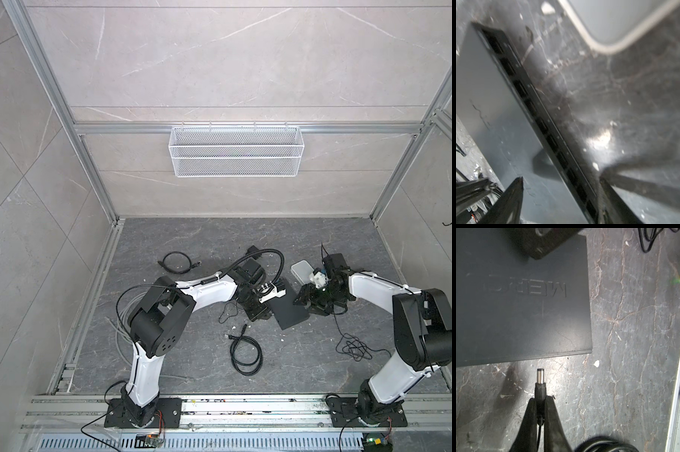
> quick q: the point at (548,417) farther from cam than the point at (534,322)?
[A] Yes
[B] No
B
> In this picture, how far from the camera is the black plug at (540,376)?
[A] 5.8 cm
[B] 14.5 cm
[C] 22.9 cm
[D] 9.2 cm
D
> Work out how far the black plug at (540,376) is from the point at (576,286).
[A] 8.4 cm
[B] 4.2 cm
A
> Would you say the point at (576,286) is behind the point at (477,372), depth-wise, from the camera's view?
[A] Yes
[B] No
A
